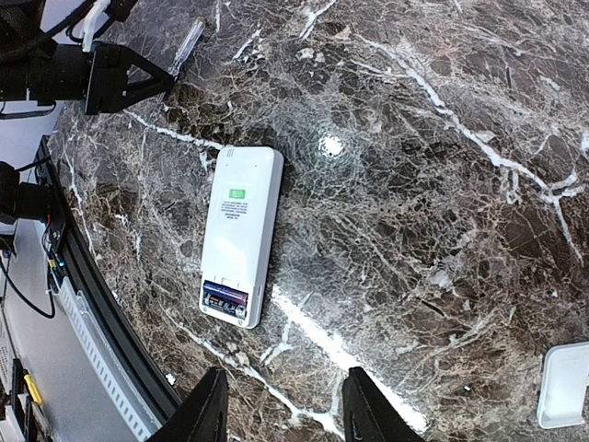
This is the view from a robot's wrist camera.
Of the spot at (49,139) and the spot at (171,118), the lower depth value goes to the spot at (171,118).
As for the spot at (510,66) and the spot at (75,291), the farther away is the spot at (75,291).
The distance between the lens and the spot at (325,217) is 21.9 centimeters.
